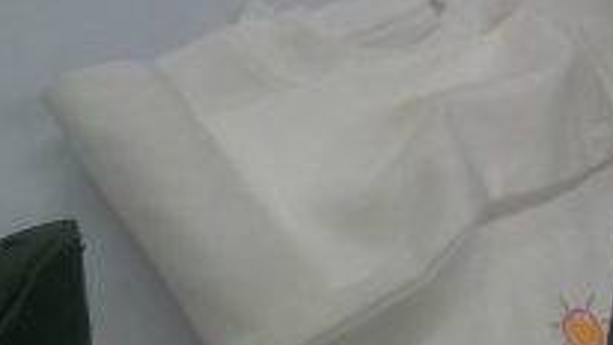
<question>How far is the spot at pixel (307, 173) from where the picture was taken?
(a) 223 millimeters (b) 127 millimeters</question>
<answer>a</answer>
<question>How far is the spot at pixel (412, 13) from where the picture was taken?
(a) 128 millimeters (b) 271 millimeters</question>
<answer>b</answer>
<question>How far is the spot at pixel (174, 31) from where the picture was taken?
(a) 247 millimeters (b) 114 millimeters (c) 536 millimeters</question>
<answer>a</answer>
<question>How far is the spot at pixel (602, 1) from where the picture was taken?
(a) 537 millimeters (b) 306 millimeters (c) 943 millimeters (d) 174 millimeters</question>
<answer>b</answer>
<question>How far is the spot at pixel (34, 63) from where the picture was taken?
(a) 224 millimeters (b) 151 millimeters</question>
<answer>a</answer>
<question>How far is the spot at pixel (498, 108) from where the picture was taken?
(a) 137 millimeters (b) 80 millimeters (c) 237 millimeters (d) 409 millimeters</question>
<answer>c</answer>
